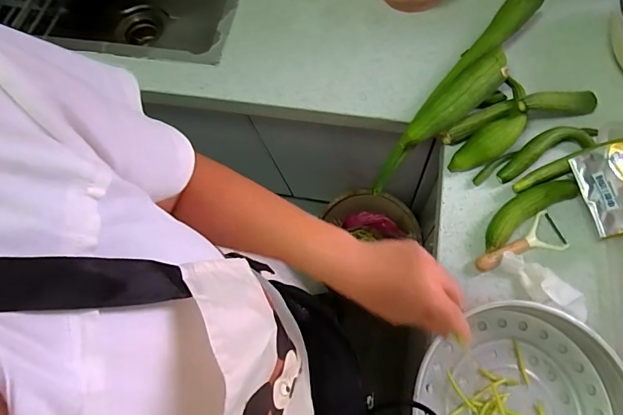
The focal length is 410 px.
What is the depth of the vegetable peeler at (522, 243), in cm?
58.7
